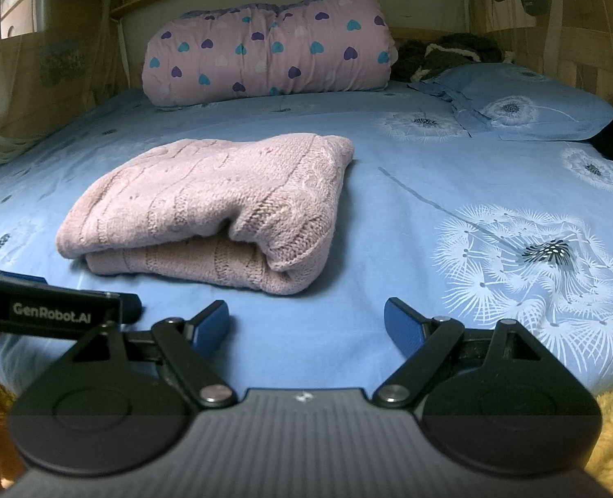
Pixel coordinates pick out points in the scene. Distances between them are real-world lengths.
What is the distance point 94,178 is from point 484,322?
0.555 meters

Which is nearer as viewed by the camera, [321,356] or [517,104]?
[321,356]

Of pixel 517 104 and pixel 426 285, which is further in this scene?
pixel 517 104

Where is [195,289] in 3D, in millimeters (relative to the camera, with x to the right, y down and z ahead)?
(-69, 26, 179)

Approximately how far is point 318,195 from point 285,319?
70 millimetres

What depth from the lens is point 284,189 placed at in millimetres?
157

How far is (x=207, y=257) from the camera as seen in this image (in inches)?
6.79

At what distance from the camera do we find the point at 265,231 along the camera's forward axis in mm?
148

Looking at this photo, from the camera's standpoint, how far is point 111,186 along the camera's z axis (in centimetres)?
20.7

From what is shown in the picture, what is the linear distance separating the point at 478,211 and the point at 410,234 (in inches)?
2.99

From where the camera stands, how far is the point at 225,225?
16.2 centimetres

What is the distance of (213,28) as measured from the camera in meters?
0.784

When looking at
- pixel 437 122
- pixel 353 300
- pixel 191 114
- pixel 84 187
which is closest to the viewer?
pixel 353 300

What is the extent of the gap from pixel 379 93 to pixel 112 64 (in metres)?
1.479

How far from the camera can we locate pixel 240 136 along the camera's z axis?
492mm

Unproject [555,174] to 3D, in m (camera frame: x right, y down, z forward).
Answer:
(0.324, -0.091, 0.288)

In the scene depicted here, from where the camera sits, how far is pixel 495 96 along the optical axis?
49.8cm

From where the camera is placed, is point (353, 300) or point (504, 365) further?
point (353, 300)

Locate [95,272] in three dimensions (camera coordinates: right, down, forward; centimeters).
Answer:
(-16.3, 2.0, 19.5)

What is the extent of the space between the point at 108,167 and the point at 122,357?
1.756ft

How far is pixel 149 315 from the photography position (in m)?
0.163

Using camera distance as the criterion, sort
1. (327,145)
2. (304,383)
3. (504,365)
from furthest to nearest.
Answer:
1. (327,145)
2. (304,383)
3. (504,365)

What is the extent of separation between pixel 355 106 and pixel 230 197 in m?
0.632
